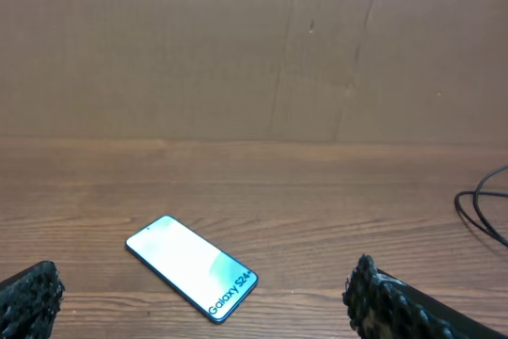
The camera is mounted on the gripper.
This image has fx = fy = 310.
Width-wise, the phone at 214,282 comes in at 7.0 centimeters.
